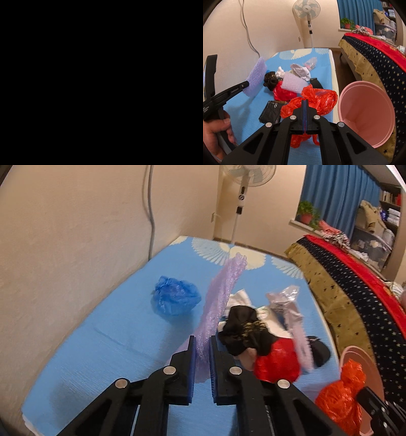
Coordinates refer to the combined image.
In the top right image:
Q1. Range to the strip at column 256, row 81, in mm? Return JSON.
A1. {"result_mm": 233}

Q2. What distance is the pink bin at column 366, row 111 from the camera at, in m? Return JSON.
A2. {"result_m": 0.270}

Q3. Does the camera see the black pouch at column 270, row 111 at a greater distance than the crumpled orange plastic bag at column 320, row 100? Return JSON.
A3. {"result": true}

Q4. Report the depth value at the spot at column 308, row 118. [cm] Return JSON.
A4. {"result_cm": 7.9}

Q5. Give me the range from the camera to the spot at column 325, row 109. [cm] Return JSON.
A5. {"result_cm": 12.2}

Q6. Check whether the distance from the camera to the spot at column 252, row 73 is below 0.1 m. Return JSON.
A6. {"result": false}

